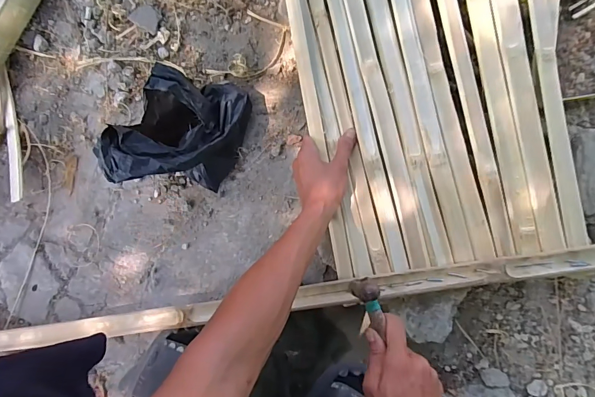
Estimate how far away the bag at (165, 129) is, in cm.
57.5
